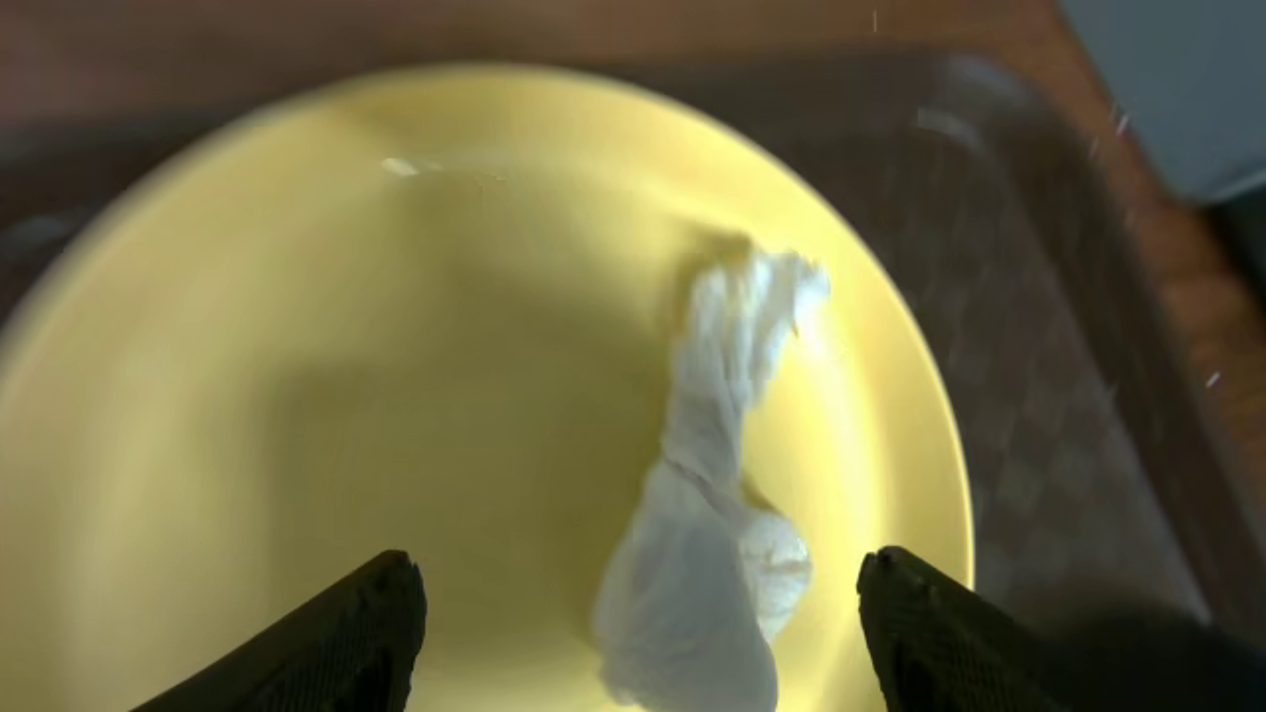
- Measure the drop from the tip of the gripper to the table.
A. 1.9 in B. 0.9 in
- A
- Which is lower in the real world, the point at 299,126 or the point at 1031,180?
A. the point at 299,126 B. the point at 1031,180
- B
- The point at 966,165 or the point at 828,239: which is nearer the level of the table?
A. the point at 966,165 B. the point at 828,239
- A
